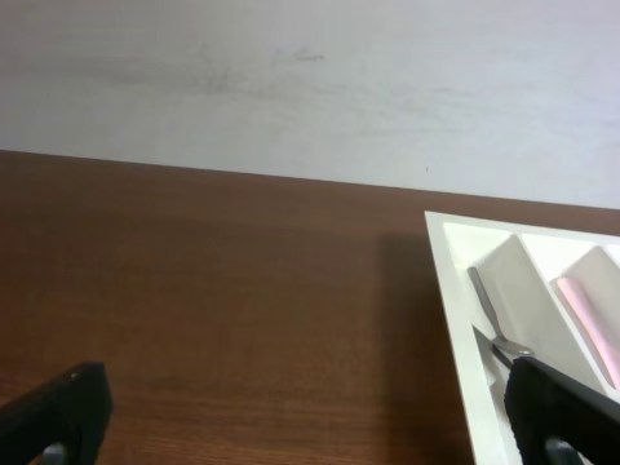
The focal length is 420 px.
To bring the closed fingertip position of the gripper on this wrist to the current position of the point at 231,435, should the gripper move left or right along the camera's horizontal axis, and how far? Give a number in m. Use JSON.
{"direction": "left", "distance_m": 0.049}

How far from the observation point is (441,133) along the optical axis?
22.86 inches

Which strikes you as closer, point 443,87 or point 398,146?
point 443,87

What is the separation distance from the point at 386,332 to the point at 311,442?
120 millimetres

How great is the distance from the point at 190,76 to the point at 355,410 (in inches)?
18.64

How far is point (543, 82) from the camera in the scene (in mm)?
541

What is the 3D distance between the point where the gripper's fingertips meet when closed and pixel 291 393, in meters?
0.214

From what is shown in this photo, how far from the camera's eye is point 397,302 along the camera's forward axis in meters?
0.388

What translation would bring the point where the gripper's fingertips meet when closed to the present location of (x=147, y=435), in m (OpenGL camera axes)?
(-0.100, -0.092, -0.162)

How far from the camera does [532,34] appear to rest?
51.6 cm

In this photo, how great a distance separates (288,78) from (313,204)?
17.2 cm

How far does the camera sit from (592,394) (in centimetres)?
7.3

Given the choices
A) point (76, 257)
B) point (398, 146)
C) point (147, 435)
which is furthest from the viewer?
point (398, 146)

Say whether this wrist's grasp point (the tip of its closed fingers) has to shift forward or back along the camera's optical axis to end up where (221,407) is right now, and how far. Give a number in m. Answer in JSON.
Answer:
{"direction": "forward", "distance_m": 0.184}

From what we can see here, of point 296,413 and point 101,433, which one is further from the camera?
point 296,413

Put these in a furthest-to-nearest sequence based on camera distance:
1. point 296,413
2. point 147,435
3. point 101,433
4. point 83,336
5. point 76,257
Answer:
point 76,257, point 83,336, point 296,413, point 147,435, point 101,433

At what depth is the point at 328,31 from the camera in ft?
1.734

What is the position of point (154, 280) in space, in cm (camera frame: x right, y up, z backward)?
(-14.5, -4.5, -39.0)

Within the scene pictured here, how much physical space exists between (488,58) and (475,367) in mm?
427

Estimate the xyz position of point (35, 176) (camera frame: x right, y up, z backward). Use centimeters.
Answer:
(-37.0, 7.6, -56.3)

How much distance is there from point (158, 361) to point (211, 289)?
0.090 metres

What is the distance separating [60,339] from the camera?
32.1 cm

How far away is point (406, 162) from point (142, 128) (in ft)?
1.251

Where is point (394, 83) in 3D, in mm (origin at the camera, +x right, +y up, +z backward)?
(112, 197, -553)

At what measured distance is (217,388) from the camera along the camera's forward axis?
0.959 ft

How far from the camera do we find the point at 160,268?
40.9 cm
